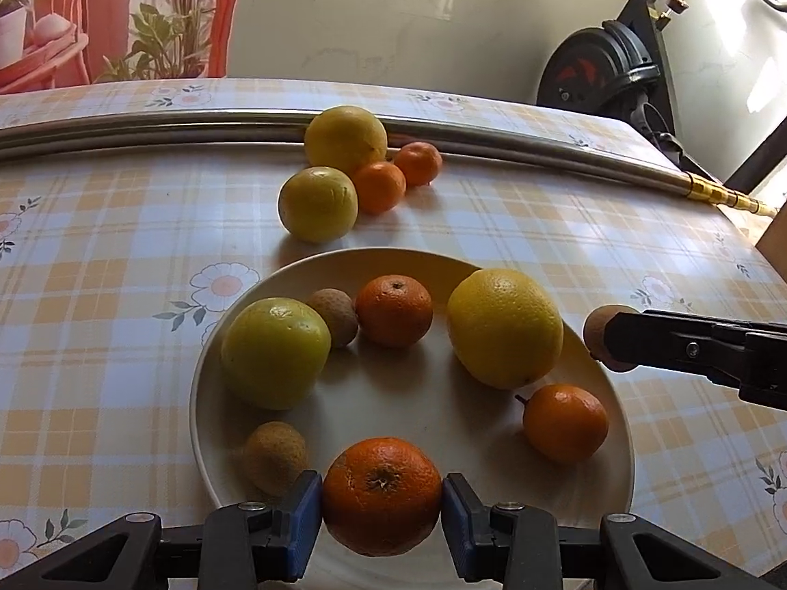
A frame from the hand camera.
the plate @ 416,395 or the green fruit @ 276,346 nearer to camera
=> the green fruit
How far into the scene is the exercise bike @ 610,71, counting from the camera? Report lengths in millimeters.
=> 1063 mm
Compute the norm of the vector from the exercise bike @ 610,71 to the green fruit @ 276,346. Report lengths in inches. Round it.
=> 51 in
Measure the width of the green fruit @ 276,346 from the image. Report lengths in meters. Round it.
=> 0.04 m
